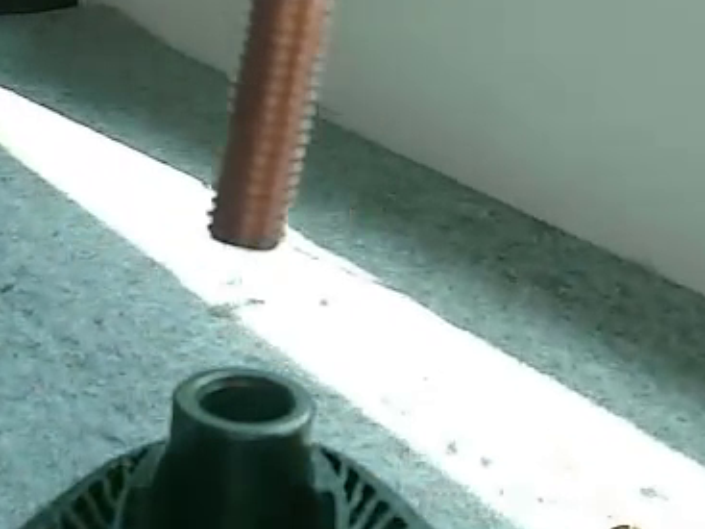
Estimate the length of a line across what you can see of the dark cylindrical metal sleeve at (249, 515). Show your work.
Real size ≈ 1.8 cm
Edges: (161, 503), (297, 523)
Size in the image = √((297 − 161)² + (523 − 503)²) = 137 px
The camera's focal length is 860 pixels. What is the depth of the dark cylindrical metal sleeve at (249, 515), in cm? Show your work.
Distance from the camera = focal length × real size / size in the image = 860 × 1.8 / 137 = 11.3 cm
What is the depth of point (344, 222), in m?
0.474
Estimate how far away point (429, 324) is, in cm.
40.0
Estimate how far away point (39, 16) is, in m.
0.708
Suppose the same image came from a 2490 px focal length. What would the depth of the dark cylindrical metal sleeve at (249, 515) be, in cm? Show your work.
Distance from the camera = focal length × real size / size in the image = 2490 × 1.8 / 137 = 32.7 cm
